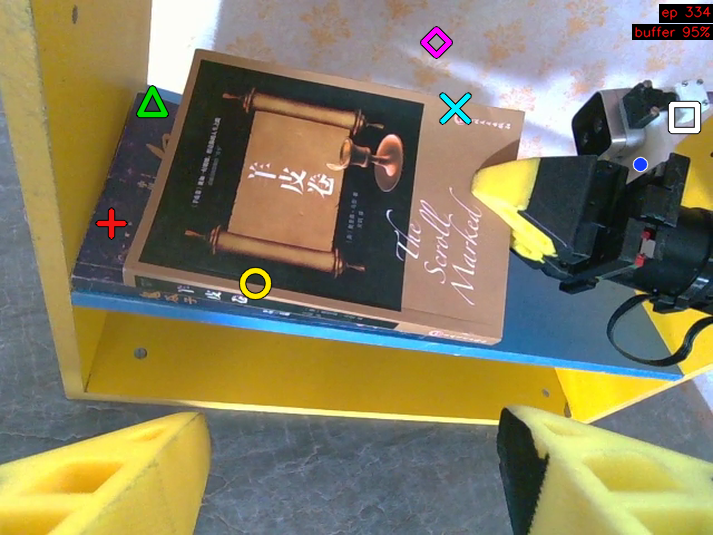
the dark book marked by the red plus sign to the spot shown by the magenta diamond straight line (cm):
45.3
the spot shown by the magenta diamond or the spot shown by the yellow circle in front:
spot shown by the yellow circle
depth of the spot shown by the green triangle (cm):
28.8
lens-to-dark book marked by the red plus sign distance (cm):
23.5
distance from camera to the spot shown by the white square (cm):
26.9
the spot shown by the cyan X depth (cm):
28.3
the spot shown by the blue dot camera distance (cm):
27.8
